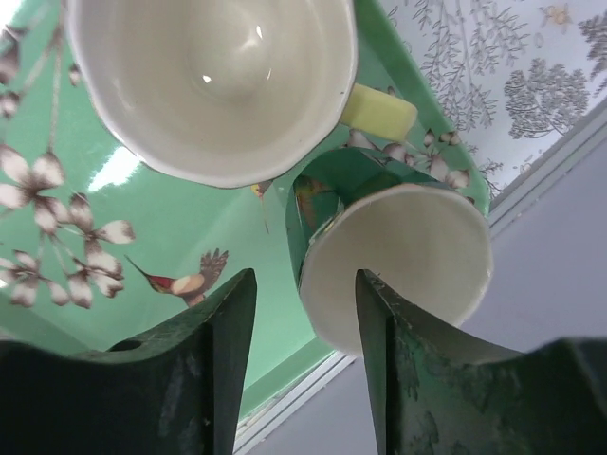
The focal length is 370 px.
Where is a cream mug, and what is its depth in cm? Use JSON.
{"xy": [222, 90], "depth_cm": 21.7}
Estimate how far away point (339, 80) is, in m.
0.12
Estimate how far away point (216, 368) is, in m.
0.09
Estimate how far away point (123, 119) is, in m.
0.11
